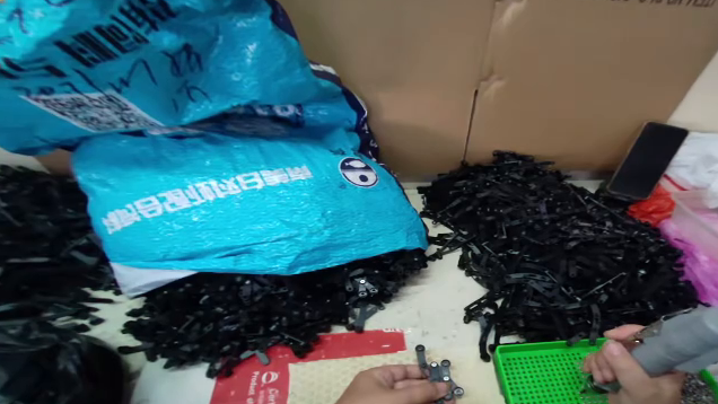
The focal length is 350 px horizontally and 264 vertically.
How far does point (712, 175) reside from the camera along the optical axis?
0.457 meters

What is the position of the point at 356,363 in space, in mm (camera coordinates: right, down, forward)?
(-5, 239, 375)

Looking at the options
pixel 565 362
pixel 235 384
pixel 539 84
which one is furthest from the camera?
pixel 539 84

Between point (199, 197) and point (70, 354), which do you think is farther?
point (199, 197)

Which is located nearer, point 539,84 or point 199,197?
point 199,197

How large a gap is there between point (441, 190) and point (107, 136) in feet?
1.411

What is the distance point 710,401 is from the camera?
10.48 inches

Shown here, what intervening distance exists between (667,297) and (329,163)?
0.497 meters

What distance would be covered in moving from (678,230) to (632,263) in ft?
0.384

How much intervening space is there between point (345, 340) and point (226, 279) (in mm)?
167

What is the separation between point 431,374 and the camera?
33.2 cm

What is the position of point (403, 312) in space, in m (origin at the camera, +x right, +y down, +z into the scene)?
(0.057, 0.195, 0.450)

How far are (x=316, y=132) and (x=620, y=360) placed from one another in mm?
487

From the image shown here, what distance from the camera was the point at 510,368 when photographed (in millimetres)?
348

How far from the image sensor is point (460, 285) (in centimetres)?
48.0

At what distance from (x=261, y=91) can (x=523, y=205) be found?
0.361 meters

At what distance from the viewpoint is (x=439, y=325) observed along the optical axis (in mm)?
425

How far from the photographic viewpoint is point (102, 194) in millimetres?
459

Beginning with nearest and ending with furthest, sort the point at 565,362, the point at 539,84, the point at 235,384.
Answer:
the point at 565,362 → the point at 235,384 → the point at 539,84

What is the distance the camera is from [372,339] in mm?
420

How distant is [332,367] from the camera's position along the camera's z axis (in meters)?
0.376

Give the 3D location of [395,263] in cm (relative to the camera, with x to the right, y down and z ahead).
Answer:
(4.8, 10.6, 45.5)
